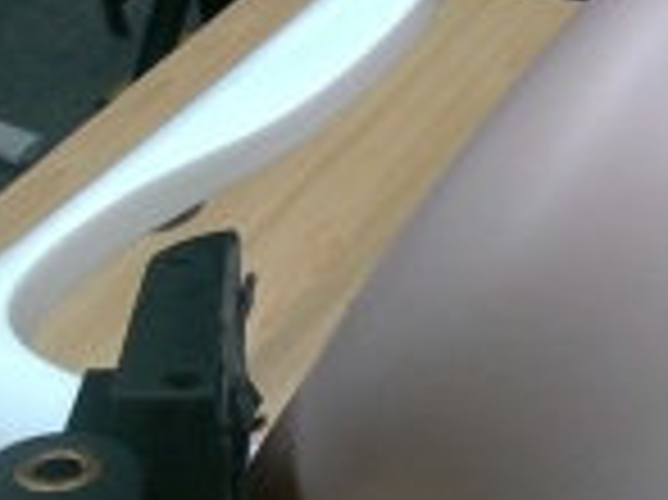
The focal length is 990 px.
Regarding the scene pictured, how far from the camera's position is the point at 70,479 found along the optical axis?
7.5cm

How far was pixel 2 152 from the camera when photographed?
167.2 centimetres

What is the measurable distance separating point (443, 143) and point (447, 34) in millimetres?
104

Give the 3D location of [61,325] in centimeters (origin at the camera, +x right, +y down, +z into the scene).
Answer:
(-12.5, 3.5, 44.5)

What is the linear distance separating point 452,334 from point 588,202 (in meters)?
0.01

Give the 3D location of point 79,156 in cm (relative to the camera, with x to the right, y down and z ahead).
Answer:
(-14.0, -5.0, 54.2)

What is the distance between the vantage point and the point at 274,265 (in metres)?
0.46

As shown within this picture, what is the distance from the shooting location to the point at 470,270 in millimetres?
66

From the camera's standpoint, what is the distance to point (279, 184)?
502 millimetres

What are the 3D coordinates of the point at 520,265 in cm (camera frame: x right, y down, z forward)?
(1.2, 0.1, 6.4)

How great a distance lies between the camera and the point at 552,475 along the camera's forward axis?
0.07m

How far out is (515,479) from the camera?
0.220 feet

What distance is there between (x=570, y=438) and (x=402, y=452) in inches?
0.53

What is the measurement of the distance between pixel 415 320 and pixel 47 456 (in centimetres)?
3.2

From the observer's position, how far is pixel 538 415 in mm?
65

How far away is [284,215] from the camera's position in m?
0.48
